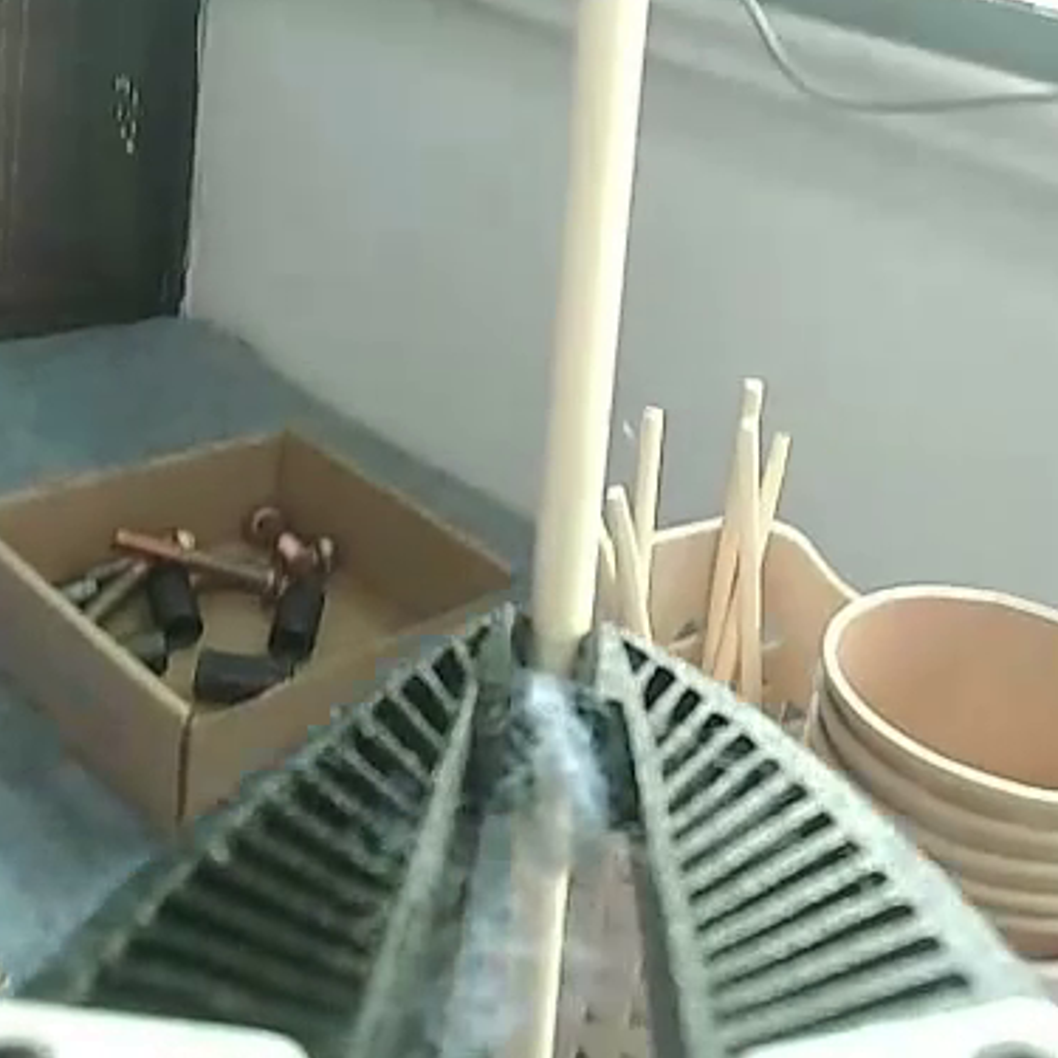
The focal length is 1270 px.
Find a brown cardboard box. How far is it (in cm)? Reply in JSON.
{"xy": [410, 579], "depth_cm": 54.3}
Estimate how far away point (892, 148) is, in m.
0.508
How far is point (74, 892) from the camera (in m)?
0.389
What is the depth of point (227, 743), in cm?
40.8
